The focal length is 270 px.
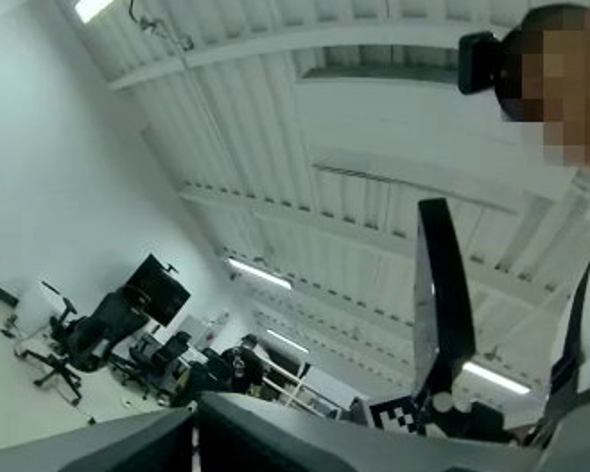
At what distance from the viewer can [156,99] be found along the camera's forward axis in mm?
2598

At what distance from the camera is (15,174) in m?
1.688

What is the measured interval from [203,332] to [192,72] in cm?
387.6

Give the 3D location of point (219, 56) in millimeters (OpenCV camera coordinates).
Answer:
(-454, -1322, 1766)

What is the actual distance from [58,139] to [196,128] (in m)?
1.511

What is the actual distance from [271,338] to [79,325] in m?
4.222

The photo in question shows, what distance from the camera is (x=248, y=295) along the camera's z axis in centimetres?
523.6

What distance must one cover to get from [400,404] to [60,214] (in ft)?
10.814

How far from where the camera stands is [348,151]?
1.847 meters

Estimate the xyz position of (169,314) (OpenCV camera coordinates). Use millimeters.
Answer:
(-1848, 1207, 3665)

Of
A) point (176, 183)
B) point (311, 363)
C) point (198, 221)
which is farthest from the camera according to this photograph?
point (311, 363)

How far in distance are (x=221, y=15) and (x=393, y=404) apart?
229.6cm

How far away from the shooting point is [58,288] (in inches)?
90.94

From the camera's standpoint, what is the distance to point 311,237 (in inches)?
131.87

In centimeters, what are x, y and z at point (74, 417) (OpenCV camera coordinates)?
(-148.1, 132.9, 123.2)

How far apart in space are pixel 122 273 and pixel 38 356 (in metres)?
1.859

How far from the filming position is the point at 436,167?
1640 millimetres

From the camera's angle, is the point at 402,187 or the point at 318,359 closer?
the point at 402,187

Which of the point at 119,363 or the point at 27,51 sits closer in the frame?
the point at 27,51

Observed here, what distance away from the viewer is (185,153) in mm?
3189

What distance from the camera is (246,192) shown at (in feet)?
10.706

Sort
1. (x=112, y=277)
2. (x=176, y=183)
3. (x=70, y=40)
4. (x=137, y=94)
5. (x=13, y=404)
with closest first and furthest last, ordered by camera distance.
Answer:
1. (x=13, y=404)
2. (x=70, y=40)
3. (x=137, y=94)
4. (x=112, y=277)
5. (x=176, y=183)

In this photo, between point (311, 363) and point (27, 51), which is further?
point (311, 363)
